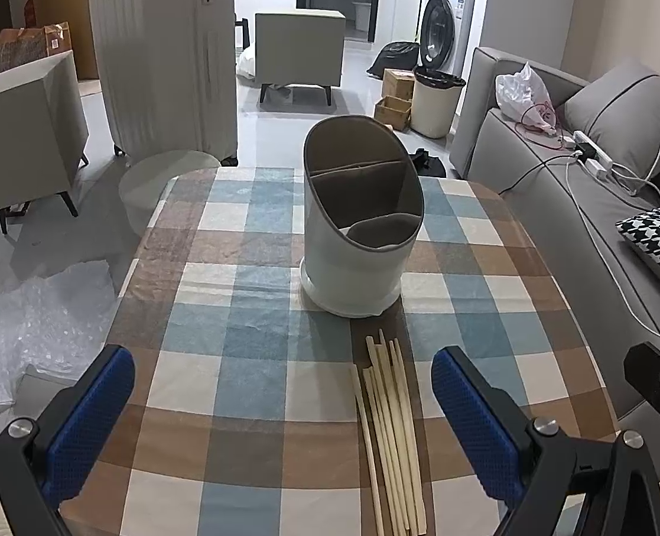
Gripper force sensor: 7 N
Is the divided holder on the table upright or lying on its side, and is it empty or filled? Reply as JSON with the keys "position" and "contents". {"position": "upright", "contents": "empty"}
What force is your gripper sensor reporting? My gripper force sensor is reporting 7 N.
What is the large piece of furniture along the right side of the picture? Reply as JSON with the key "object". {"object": "sofa"}
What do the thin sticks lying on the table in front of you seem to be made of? They seem to be made of wood or bamboo.
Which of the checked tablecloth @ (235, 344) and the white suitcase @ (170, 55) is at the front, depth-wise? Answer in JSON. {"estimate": "checked tablecloth"}
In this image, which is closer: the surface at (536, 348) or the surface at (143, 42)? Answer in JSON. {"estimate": "surface at (536, 348)"}
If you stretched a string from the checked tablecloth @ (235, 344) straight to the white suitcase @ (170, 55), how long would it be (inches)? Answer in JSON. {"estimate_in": 31.2}
